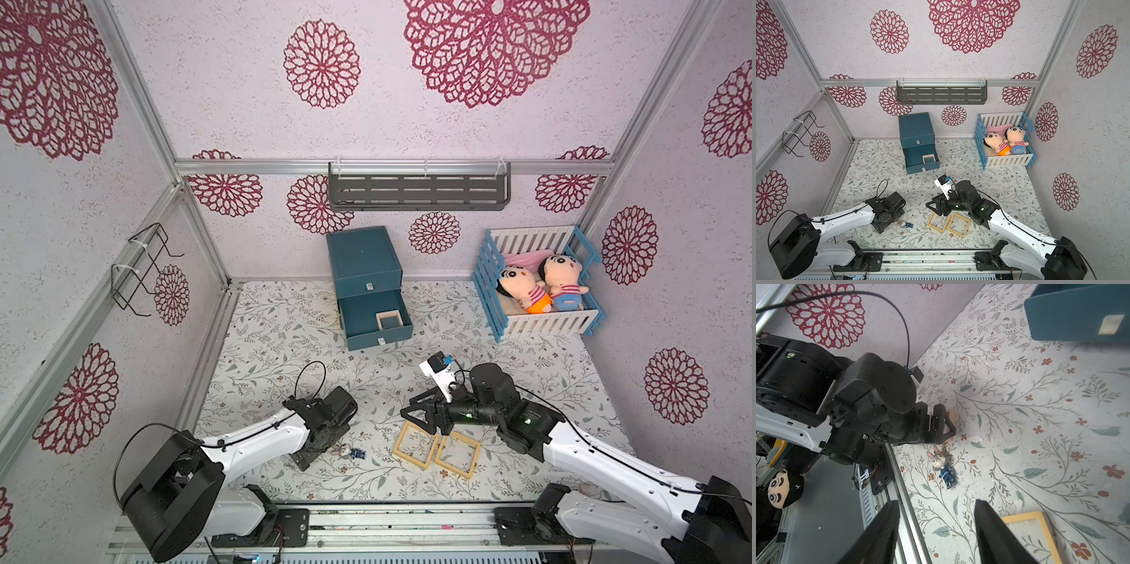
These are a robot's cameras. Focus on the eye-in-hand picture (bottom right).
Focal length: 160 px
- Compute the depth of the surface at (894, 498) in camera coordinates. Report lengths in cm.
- 35.4cm.
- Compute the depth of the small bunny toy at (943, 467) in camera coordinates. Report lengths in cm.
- 30.9cm.
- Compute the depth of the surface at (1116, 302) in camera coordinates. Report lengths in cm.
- 16.4cm.
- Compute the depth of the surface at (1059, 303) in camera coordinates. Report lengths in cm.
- 19.4cm.
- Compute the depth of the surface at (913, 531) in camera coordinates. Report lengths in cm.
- 29.8cm.
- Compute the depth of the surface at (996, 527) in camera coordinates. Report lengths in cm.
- 7.4cm.
